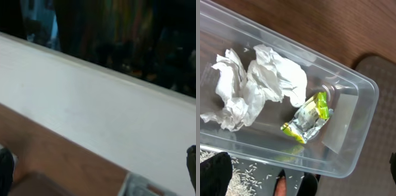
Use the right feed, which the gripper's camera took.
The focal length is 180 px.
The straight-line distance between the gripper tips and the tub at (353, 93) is 7.4 inches.
